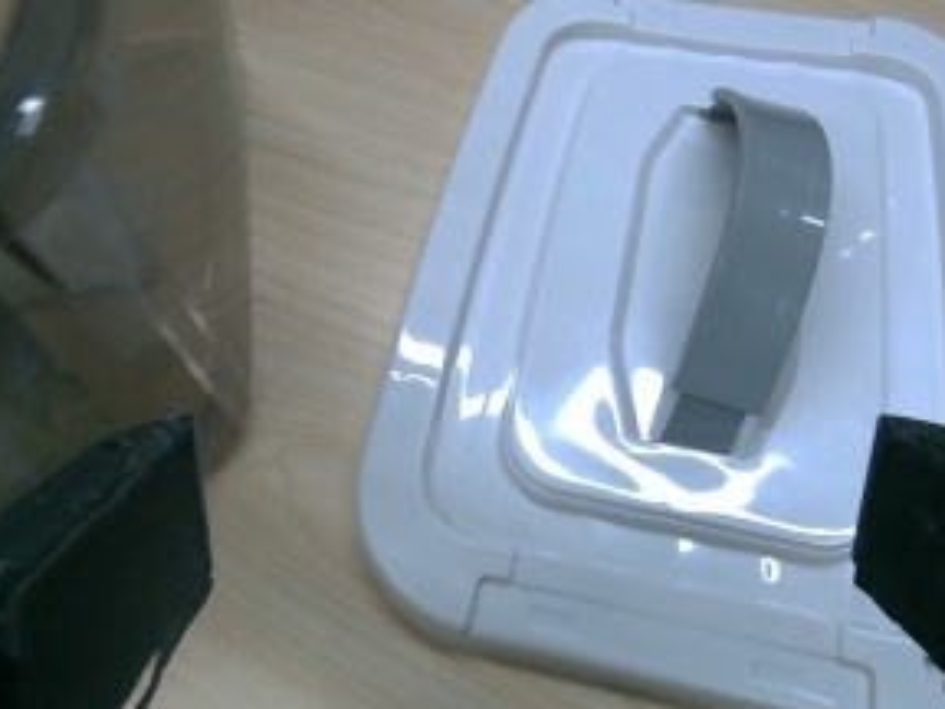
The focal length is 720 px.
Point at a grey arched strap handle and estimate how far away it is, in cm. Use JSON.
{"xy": [756, 274], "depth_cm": 17.6}
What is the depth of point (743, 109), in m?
0.200
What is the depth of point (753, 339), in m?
0.176
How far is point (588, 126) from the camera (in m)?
0.245
